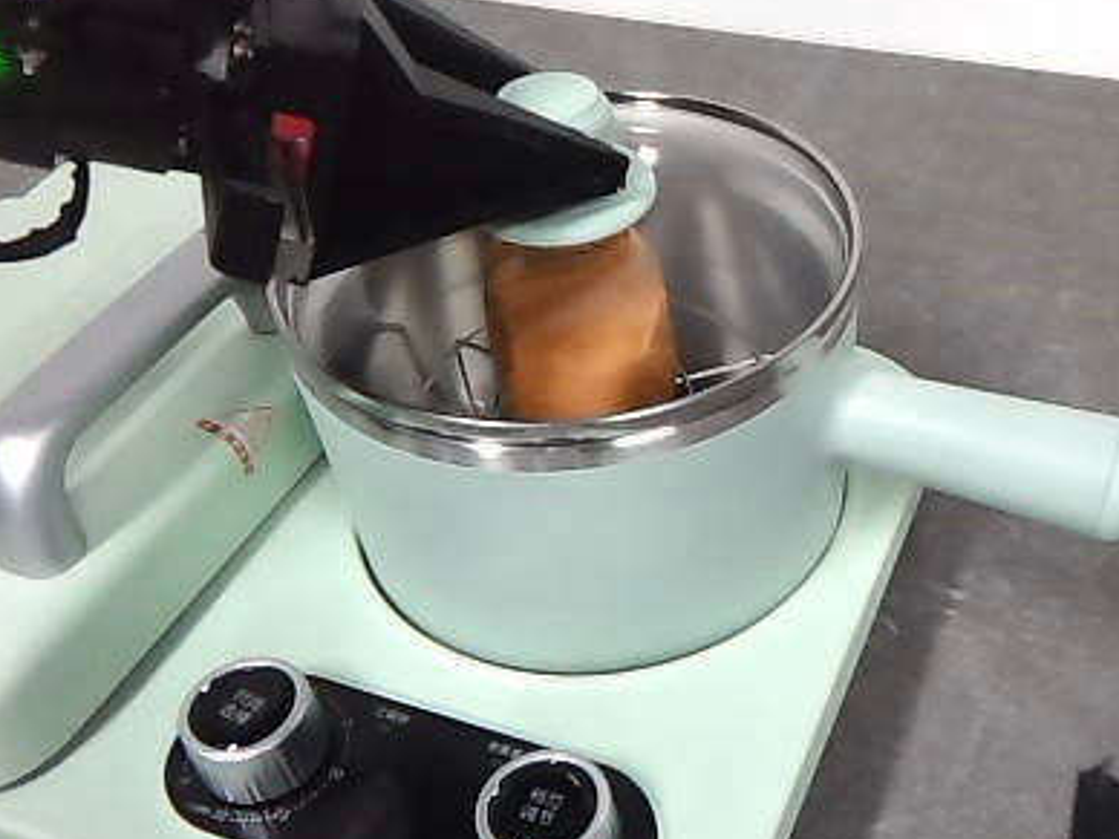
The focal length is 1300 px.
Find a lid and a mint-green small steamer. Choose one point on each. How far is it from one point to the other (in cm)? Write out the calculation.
Lid: pixel (566, 99), depth ≈ 32.3 cm
Mint-green small steamer: pixel (589, 546), depth ≈ 32.5 cm
Gap across the image ≈ 11.1 cm
Depth gap = 32.5 - 32.3 = 0.2 cm
Straight-line distance = √(gap across the image² + depth gap²) = √(11.1² + 0.2²) = 11.1 cm
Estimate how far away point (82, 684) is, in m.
0.348
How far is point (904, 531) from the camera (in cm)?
40.7
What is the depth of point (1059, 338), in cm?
54.6
